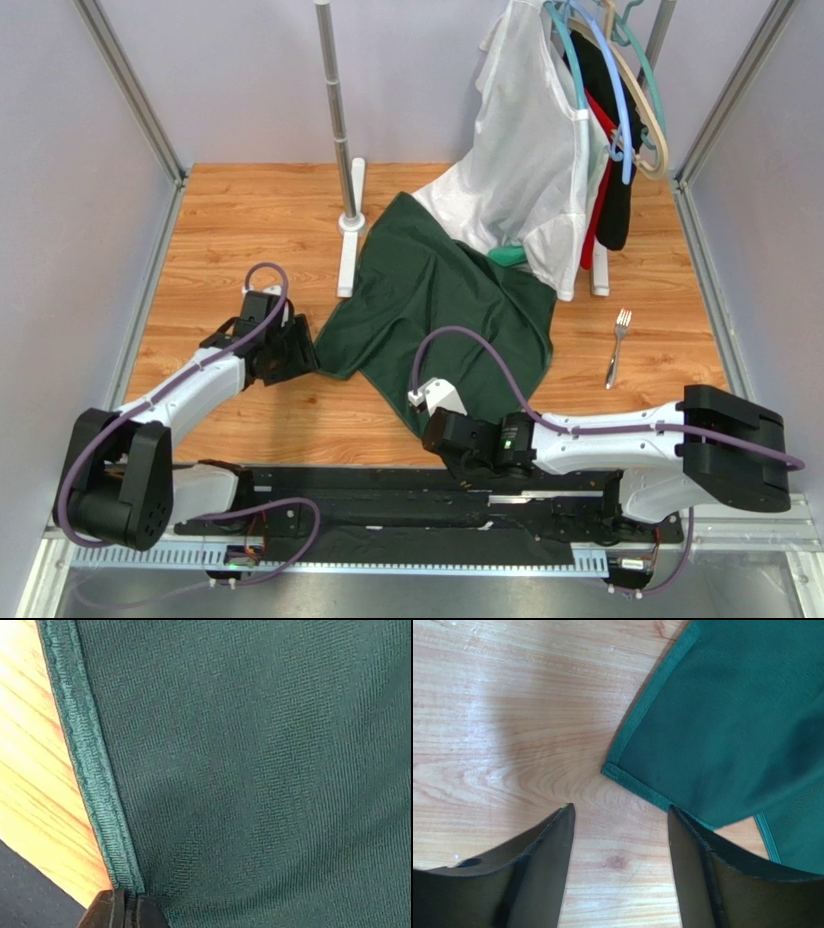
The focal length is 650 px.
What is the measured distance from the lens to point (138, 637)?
13.8 cm

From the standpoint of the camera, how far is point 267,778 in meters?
0.144

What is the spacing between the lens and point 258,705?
5.56 inches

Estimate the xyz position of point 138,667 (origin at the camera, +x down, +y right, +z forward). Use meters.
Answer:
(-0.022, -0.015, 0.139)

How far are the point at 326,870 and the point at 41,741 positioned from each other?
70 millimetres

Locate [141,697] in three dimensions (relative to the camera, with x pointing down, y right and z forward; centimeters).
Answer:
(-1.6, -1.4, 14.0)

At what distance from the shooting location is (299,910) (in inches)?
5.95

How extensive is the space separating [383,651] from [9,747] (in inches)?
3.20

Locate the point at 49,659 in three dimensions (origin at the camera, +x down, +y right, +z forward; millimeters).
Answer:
(-24, -33, 133)

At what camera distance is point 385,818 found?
0.148 m

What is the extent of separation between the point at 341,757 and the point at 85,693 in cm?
5.7

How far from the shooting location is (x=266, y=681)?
14.1 cm

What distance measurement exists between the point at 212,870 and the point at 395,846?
41mm

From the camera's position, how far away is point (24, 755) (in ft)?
0.459

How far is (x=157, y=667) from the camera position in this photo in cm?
13.9

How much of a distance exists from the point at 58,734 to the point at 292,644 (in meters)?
0.053

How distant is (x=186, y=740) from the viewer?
141mm

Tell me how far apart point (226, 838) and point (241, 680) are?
0.114 ft
